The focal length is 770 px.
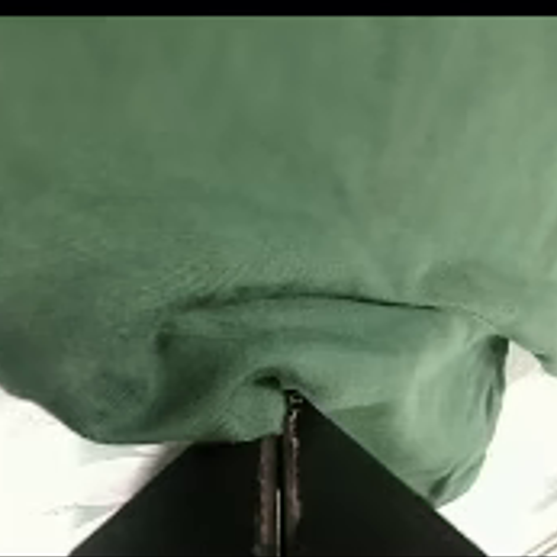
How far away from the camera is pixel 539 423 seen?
38.9 centimetres

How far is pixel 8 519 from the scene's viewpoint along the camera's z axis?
0.17 m

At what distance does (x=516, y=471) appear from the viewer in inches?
16.14

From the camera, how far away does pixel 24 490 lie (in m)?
0.17

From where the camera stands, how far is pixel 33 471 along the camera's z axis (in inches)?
6.48

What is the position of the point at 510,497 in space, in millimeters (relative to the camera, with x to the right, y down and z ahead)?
(130, 123, 429)

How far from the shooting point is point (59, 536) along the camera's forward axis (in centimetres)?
18.1

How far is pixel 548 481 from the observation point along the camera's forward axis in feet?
1.53

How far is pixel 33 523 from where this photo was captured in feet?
0.57

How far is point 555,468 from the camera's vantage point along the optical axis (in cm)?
46.0
